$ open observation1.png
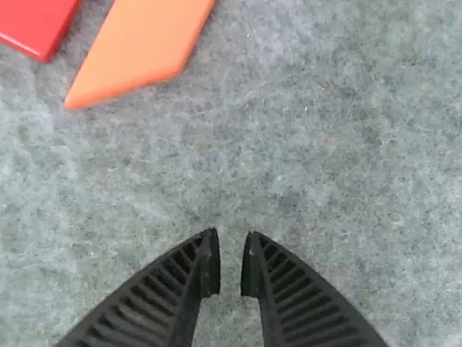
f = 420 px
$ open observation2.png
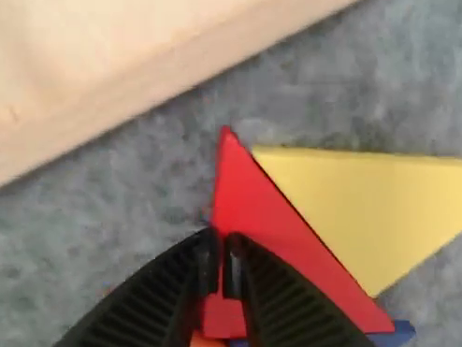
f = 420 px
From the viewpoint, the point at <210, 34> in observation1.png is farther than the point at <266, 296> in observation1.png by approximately 1.4 inches.
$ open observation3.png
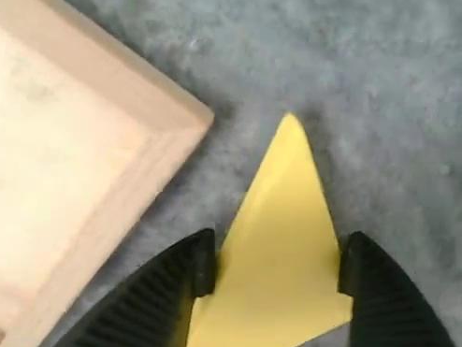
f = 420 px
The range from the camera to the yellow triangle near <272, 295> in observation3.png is 4.7 inches.
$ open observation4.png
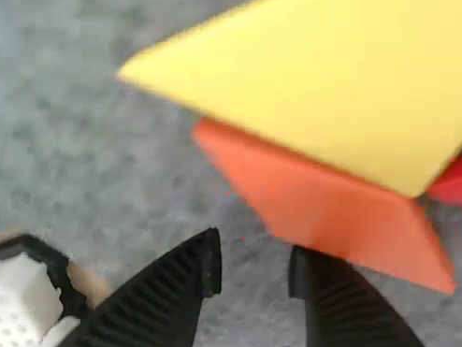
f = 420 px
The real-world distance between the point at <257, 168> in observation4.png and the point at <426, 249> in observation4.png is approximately 1.8 inches.
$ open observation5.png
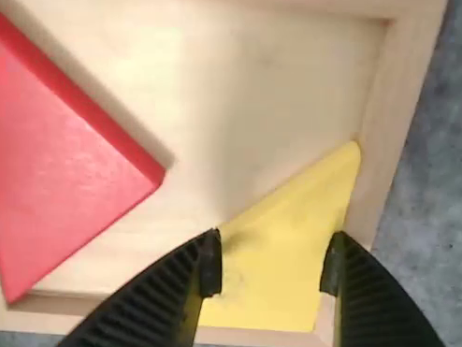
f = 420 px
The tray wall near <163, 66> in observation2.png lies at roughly 3.6 inches from the camera.
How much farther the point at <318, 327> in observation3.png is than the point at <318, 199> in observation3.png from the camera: 0.9 inches.
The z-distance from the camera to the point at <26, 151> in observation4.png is 5.1 inches.
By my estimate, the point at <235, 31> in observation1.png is 5.5 inches from the camera.
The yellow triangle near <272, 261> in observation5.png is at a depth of 5.3 inches.
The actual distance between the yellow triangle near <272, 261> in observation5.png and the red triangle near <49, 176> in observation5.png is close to 2.8 inches.
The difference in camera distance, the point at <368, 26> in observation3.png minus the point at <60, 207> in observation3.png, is -1.1 inches.
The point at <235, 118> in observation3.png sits 4.2 inches from the camera.
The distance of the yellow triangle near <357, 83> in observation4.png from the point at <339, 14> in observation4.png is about 0.5 inches.
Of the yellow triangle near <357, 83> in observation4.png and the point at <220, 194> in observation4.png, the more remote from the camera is the point at <220, 194> in observation4.png.
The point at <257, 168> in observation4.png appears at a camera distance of 3.9 inches.
